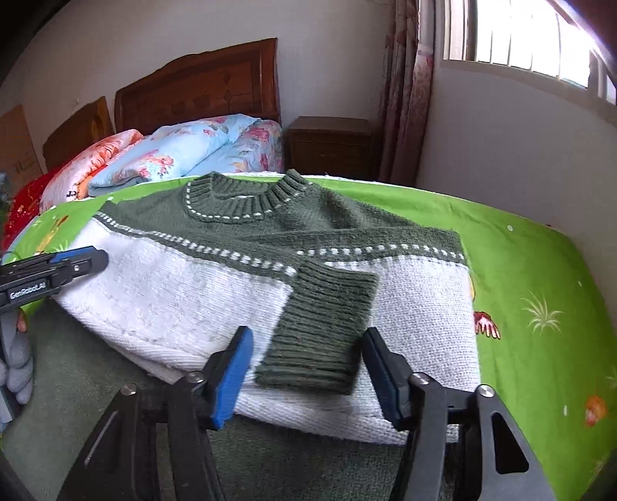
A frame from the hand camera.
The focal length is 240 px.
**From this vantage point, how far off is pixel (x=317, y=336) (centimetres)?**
12.2cm

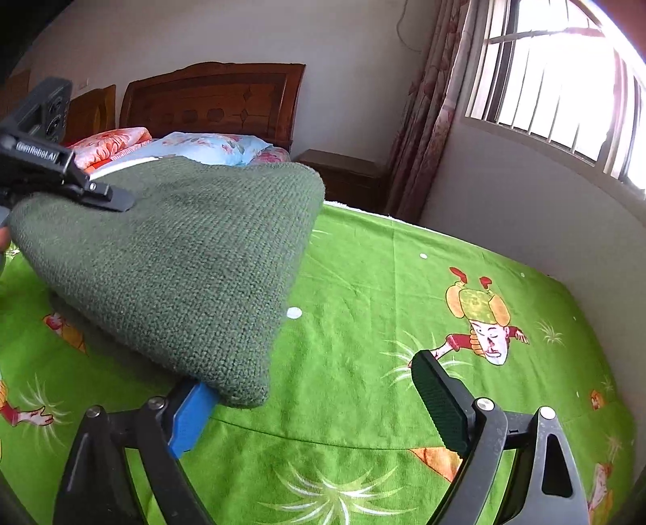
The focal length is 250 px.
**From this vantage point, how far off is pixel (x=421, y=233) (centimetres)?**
32.8cm

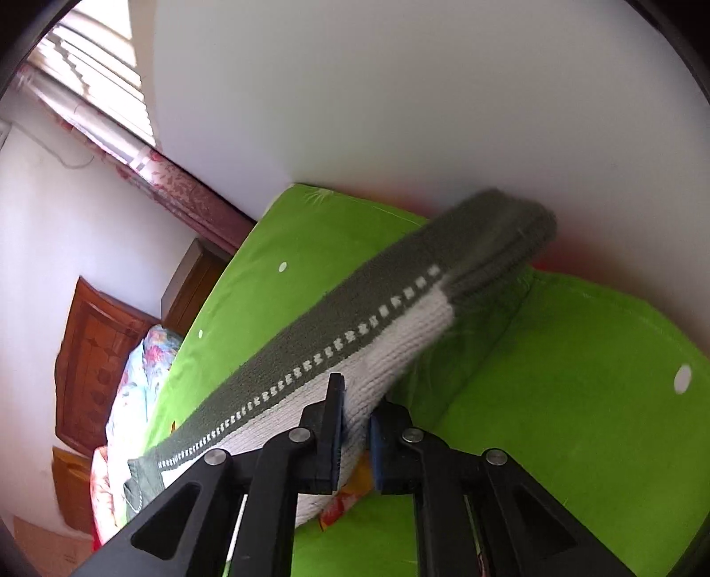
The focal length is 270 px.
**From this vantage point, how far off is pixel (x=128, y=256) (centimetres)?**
119.0cm

